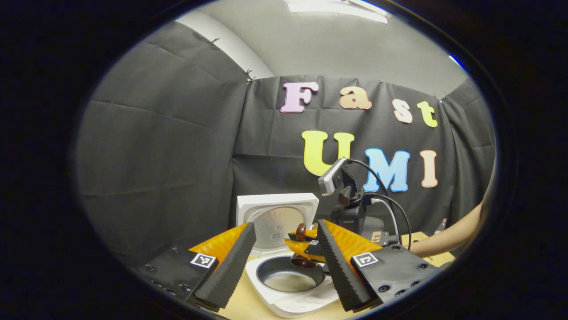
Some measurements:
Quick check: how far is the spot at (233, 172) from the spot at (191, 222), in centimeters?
52.6 cm.
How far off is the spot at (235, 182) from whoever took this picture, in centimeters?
99.6 cm.
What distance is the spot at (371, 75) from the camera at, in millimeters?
1723 mm.
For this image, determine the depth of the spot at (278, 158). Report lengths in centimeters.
98.5 cm.
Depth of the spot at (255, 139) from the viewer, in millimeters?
1028 mm.
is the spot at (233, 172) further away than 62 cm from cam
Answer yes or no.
Yes.
